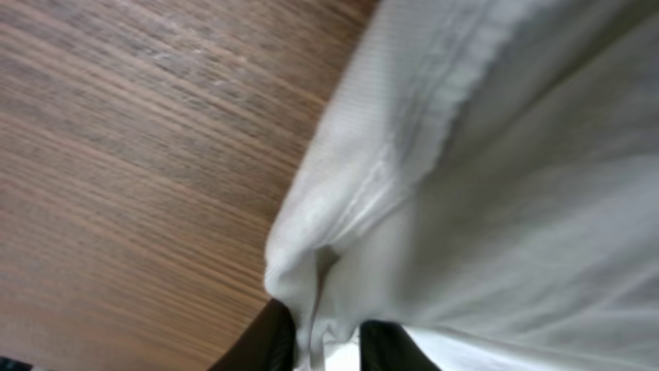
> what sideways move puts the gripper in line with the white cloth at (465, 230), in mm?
Right by 27 millimeters.
